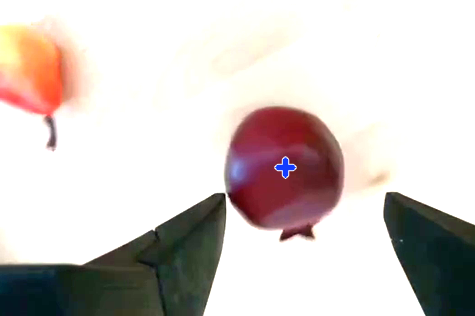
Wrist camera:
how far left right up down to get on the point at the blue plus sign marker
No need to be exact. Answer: That's 7mm to the left and 16mm up.
